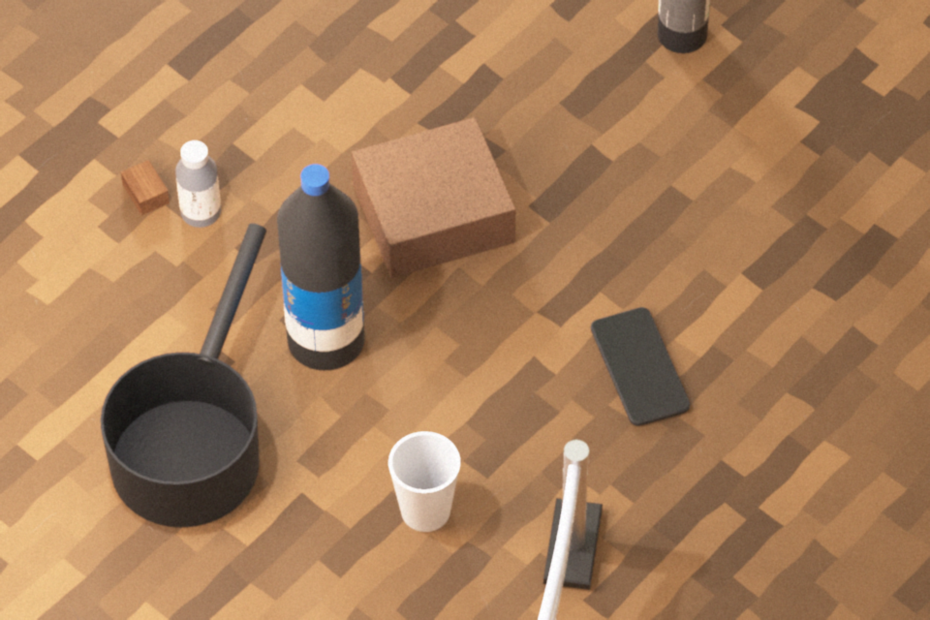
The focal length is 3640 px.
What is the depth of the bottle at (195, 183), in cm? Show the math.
Real size ≈ 4.6 cm
Opposite edges: (177, 186), (217, 181)
Size in pixels = sqrt((217 - 177)^2 + (186 - 181)^2) = 40 px
Distance from the camera = focal length * real size / size in pixels = 3640 * 4.6 / 40 = 418.6 cm
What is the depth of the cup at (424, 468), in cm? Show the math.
Real size ≈ 11.2 cm
Opposite edges: (424, 432), (424, 531)
Size in pixels = 531 - 432 = 99 px
Distance from the camera = focal length * real size / size in pixels = 3640 * 11.2 / 99 = 411.8 cm
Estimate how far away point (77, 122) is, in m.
4.290
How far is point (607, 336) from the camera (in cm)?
410.5
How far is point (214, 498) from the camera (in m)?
3.943
